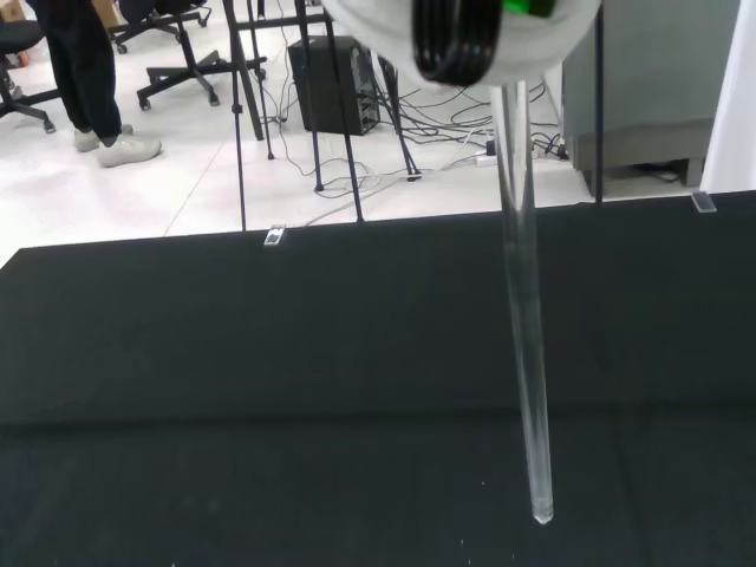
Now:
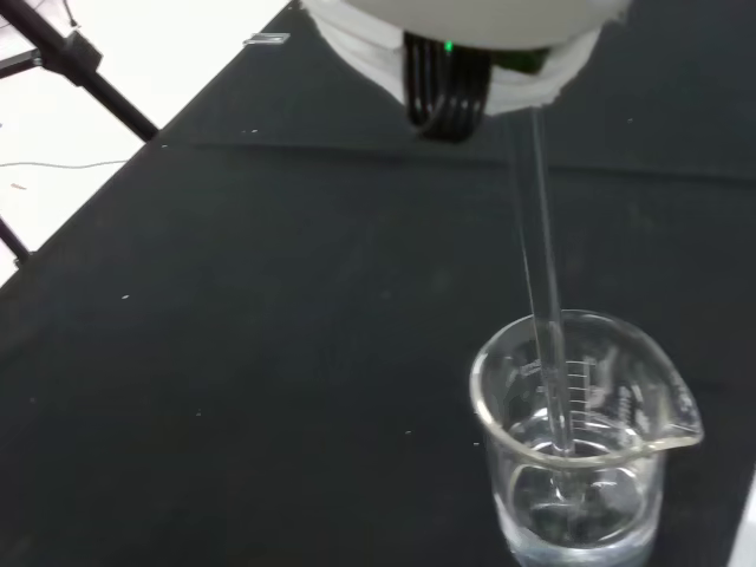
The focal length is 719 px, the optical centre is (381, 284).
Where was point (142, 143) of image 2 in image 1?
out of view
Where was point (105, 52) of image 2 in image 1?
out of view
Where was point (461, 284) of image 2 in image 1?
[118, 541]
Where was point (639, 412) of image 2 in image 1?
out of view
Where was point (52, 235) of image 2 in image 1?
out of view
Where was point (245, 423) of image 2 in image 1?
out of view
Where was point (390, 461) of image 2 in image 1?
out of view
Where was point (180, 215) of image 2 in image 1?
out of view
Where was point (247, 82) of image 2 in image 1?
out of view
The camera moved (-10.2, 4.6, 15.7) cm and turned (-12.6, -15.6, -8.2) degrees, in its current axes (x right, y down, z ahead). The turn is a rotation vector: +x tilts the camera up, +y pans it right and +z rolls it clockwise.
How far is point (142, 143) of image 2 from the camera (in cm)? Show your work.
Match in image 1: out of view, so can't triangulate
Depth ~ 65.9 cm
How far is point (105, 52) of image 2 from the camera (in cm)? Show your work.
Match in image 1: out of view, so can't triangulate
Depth ~ 268.5 cm
